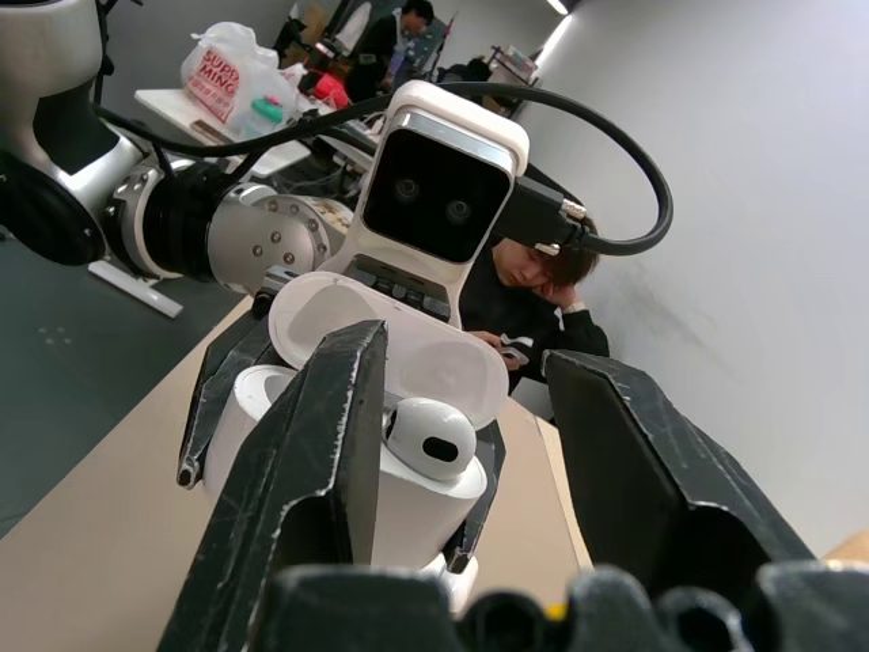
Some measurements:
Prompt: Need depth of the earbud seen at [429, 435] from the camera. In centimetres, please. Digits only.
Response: 10.3

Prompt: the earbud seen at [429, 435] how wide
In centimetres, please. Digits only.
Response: 1.7

